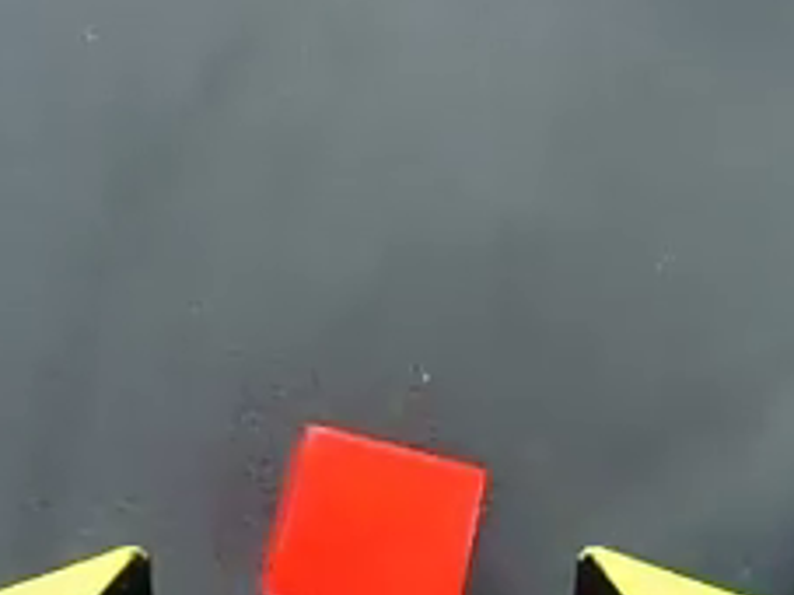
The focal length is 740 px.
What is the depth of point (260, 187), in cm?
16.1
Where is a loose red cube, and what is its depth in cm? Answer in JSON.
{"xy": [376, 537], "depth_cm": 11.0}
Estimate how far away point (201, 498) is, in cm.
13.3
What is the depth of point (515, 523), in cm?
14.5
